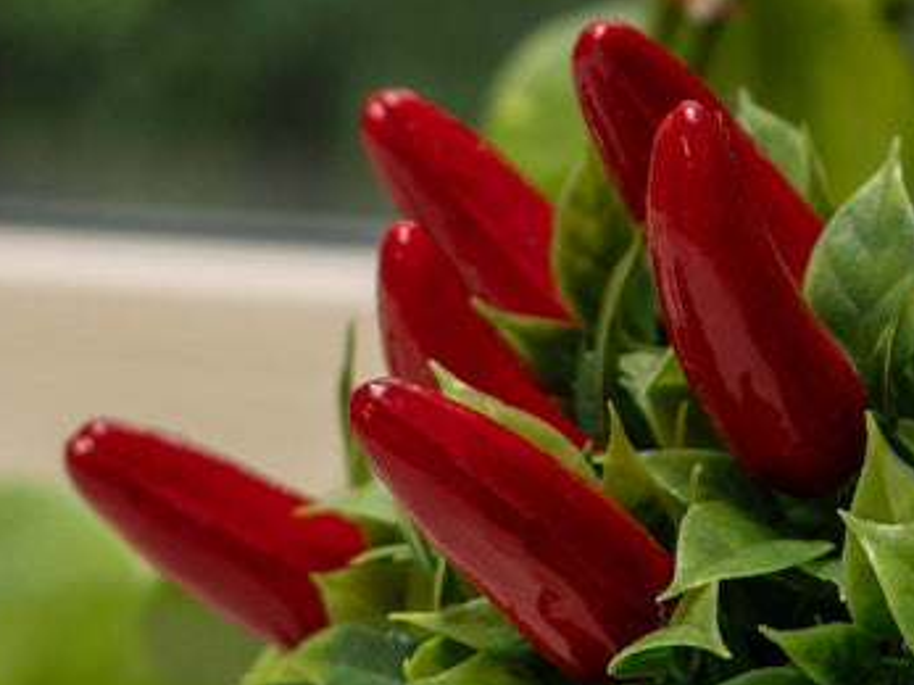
Roughly how far is the spot at (773, 35) from the glossy red pepper near (746, 314) in the actual scene?
Answer: 183 millimeters
Give me the depth of the glossy red pepper near (746, 314).
Answer: 539 millimeters
The spot at (865, 270) to the spot at (496, 309), how far?
Answer: 55 millimeters
Pick the nearer of the spot at (773, 35) and the spot at (865, 270).
Answer: the spot at (865, 270)
Depth estimate for the spot at (496, 309), please.
Answer: 592 millimeters
